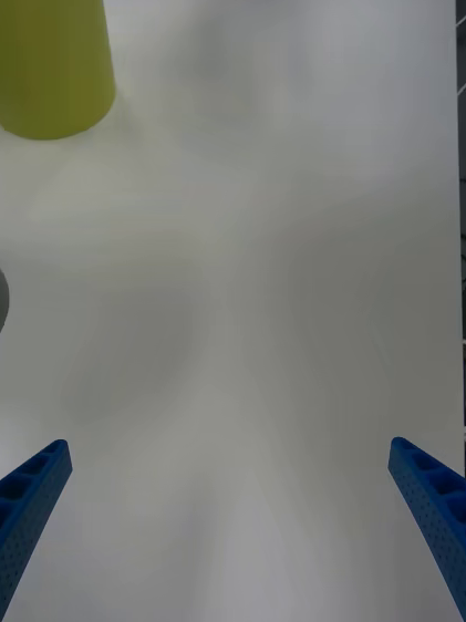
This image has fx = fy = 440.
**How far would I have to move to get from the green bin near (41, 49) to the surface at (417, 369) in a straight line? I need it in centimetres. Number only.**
47.6

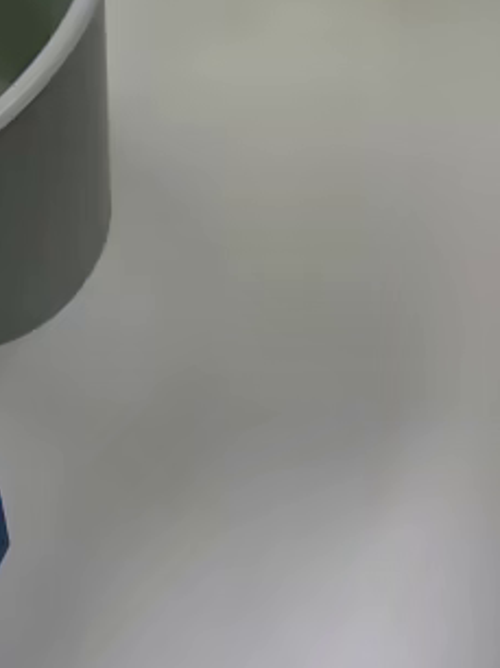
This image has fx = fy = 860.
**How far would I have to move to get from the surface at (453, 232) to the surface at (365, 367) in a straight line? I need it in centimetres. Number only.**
9.3

